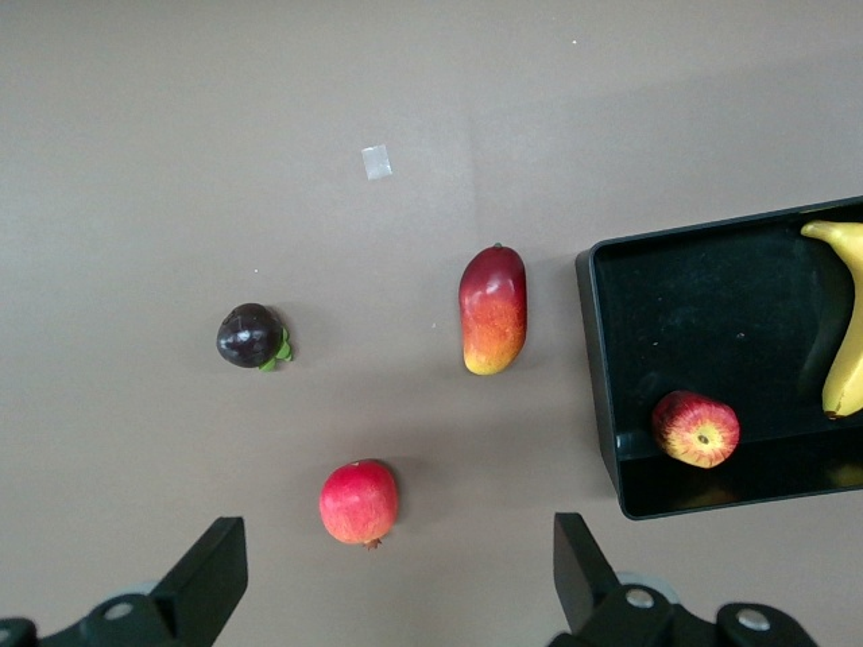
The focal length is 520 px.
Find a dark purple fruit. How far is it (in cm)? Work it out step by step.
Location: (251, 336)
Endpoints: (238, 365), (264, 306)
Size in the image = √((264 - 238)² + (365 - 306)²) = 64 px
Physical size ≈ 6.1 cm
Depth = focal length · physical size / size in the image = 520 · 6.1 / 64 = 49.6 cm
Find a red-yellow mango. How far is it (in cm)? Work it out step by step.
Location: (491, 310)
Endpoints: (492, 247), (492, 374)
Size in the image = 374 - 247 = 127 px
Physical size ≈ 11.7 cm
Depth = focal length · physical size / size in the image = 520 · 11.7 / 127 = 47.9 cm
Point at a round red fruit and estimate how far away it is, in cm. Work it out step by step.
Location: (359, 502)
Endpoints: (359, 461), (359, 543)
Size in the image = 543 - 461 = 82 px
Physical size ≈ 7.7 cm
Depth = focal length · physical size / size in the image = 520 · 7.7 / 82 = 48.8 cm
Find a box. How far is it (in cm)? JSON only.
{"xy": [603, 364], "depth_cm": 44.0}
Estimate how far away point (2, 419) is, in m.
0.565
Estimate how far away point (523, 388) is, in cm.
53.4
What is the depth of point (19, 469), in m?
0.574
